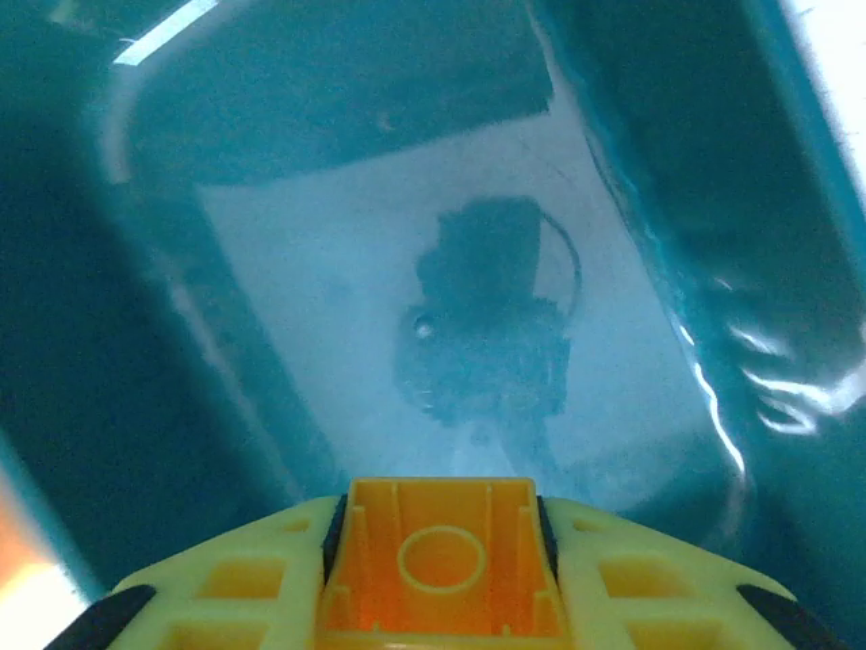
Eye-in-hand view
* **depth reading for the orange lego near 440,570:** 8.3 centimeters
